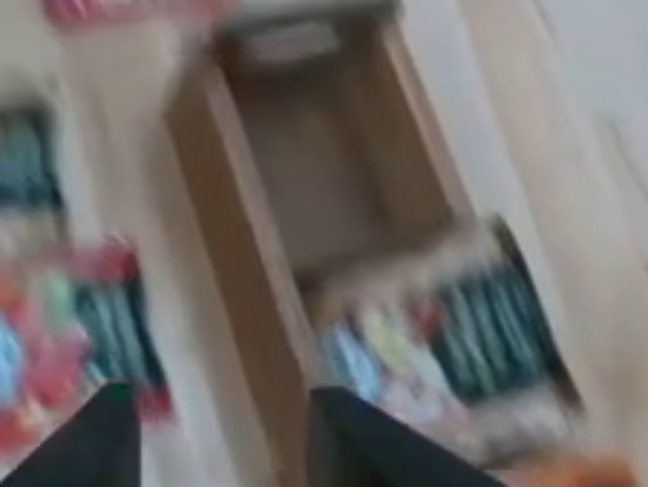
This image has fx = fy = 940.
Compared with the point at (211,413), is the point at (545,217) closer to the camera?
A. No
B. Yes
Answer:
A.
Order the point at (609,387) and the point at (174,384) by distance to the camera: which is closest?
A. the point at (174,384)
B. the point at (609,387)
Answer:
A.
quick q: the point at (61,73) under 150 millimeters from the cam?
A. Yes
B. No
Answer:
B.
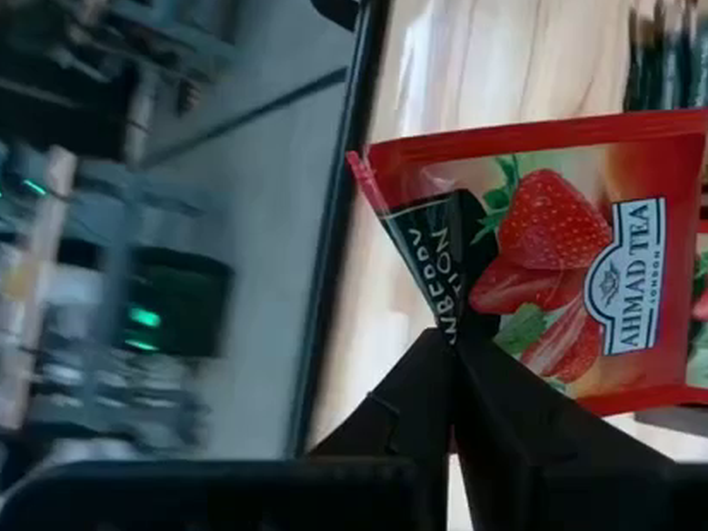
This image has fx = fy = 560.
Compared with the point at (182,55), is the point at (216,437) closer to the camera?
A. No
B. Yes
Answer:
B.
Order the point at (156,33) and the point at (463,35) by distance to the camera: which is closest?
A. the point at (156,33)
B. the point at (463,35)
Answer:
B.
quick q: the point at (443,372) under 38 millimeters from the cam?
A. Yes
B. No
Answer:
B.
